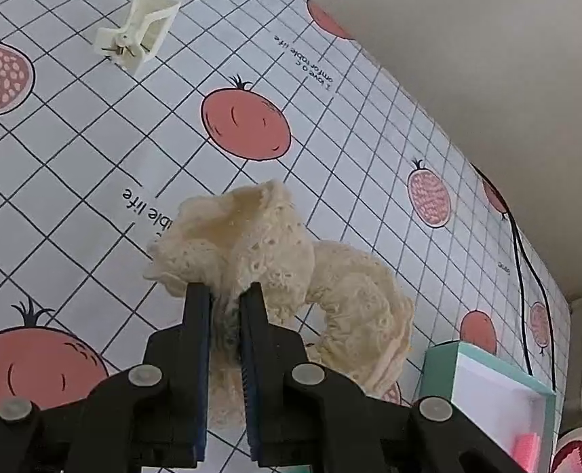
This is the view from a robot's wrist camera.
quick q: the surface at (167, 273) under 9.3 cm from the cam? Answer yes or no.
no
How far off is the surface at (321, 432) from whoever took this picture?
7.1 cm
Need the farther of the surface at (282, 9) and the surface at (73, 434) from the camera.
the surface at (282, 9)
